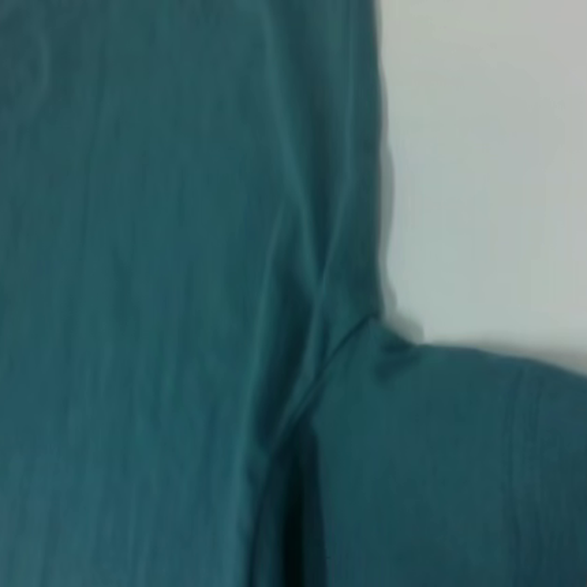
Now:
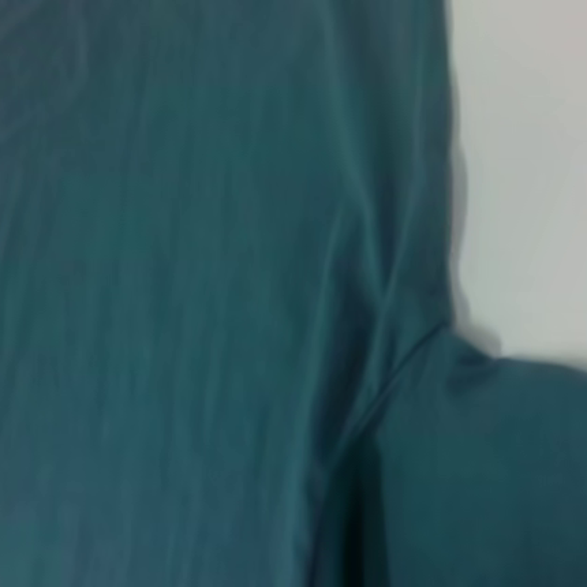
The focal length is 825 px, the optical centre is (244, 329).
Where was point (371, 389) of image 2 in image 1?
[308, 378]
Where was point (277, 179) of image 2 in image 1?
[224, 180]
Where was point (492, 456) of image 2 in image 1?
[413, 436]
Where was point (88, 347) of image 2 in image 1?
[53, 346]
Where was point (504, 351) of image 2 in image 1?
[425, 338]
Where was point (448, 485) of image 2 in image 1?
[375, 465]
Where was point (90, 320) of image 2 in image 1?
[55, 320]
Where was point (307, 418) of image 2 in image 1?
[250, 407]
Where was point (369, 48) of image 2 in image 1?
[306, 52]
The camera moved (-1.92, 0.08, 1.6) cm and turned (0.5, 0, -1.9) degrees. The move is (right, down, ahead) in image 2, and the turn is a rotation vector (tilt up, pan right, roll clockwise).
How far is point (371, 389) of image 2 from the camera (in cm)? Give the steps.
Match in image 1: (308, 378)
Lens distortion: small
With the camera's turn undone = (308, 378) rotated by (-0.5, 0, 1.9) degrees = (306, 387)
Parallax in x = 306 - 371 = -65 px
Pixels from centre = 306 - 244 = 62 px
Depth = (focal length * move right - pixels from centre * move ahead) / parallax = (825 * (-1.92) - 62 * 1.6) / (-65) = (-1584 - 99.2) / (-65) = -1683.2 / (-65) = 25.9 cm
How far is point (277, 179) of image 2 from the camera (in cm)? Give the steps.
Match in image 1: (224, 180)
Lens distortion: small
With the camera's turn undone = (224, 180) rotated by (-0.5, 0, 1.9) degrees = (229, 187)
Parallax in x = 229 - 277 = -48 px
Pixels from centre = 229 - 244 = -15 px
Depth = (focal length * move right - pixels from centre * move ahead) / parallax = (825 * (-1.92) - (-15) * 1.6) / (-48) = (-1584 - (-24)) / (-48) = -1560 / (-48) = 32.5 cm
